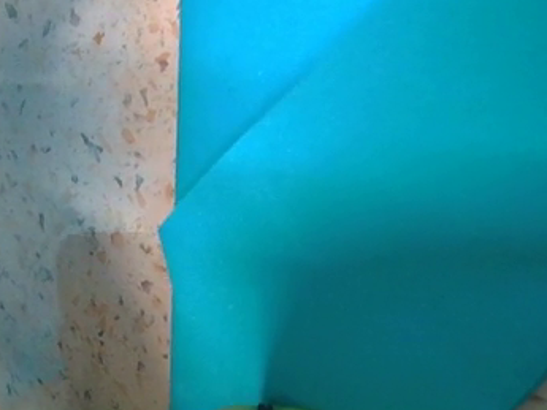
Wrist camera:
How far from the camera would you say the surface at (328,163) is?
~75 millimetres

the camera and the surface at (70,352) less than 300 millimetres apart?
yes

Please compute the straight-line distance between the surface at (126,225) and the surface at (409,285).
~57 millimetres

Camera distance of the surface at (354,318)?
~77 millimetres

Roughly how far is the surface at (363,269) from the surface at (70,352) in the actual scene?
~81 millimetres

